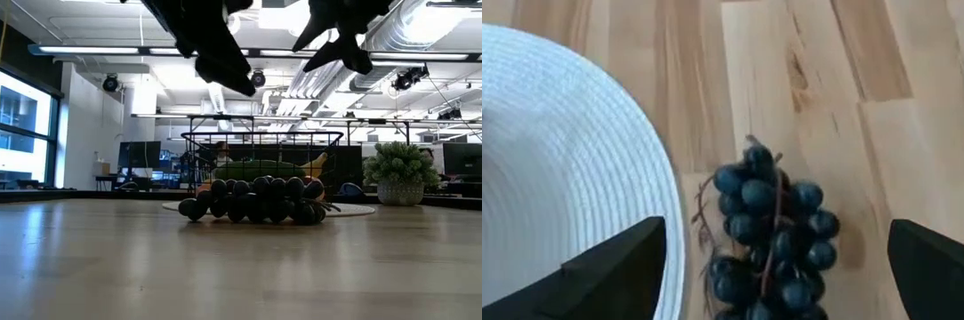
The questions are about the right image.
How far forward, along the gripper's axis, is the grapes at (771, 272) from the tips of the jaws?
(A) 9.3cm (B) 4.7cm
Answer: (A)
